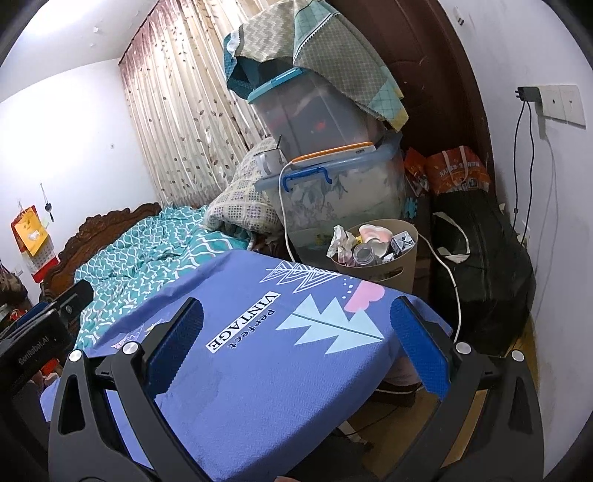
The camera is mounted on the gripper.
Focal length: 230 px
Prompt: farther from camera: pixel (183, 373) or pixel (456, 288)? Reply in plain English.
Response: Of the two, pixel (183, 373) and pixel (456, 288), the farther is pixel (456, 288).

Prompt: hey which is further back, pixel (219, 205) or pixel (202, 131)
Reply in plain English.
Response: Ranking pixel (219, 205) and pixel (202, 131) by depth, the farther comes out as pixel (202, 131).

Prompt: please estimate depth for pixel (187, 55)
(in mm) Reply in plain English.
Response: The distance from the camera to pixel (187, 55) comes out to 1225 mm.

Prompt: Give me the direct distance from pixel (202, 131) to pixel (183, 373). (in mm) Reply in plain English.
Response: The distance from pixel (202, 131) to pixel (183, 373) is 1746 mm.

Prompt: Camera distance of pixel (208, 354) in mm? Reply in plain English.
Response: The depth of pixel (208, 354) is 331 mm.

